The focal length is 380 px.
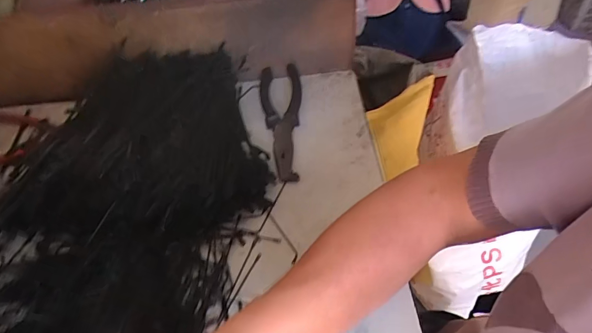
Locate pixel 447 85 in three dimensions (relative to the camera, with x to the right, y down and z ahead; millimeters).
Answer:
(309, -164, 767)

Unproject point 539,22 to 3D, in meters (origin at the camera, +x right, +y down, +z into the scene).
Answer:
(1.178, -0.695, 1.827)

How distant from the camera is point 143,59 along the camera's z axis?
0.468m

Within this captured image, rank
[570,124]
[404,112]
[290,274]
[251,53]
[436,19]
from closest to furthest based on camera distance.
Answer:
[570,124] < [290,274] < [251,53] < [404,112] < [436,19]

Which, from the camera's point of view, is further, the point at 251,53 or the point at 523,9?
the point at 523,9

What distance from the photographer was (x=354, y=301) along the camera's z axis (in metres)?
0.247

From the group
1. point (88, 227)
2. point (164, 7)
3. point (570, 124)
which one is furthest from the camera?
point (164, 7)

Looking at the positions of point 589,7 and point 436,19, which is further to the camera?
point 589,7

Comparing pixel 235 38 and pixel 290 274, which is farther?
pixel 235 38

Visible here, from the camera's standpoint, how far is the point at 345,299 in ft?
0.800

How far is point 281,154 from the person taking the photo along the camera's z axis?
0.408m

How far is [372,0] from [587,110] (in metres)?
0.669

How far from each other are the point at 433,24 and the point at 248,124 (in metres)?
0.631

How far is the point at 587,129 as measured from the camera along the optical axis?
0.662 ft

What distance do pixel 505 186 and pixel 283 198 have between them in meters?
0.206

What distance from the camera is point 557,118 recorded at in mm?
223

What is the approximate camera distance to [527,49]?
2.686 feet

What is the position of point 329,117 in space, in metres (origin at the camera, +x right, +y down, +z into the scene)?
(0.040, -0.058, 0.453)

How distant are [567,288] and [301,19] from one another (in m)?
0.395

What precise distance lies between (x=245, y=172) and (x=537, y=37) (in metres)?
0.693

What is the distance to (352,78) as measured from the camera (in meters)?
0.501

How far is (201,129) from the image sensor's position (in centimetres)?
40.0

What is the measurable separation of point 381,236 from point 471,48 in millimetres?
628
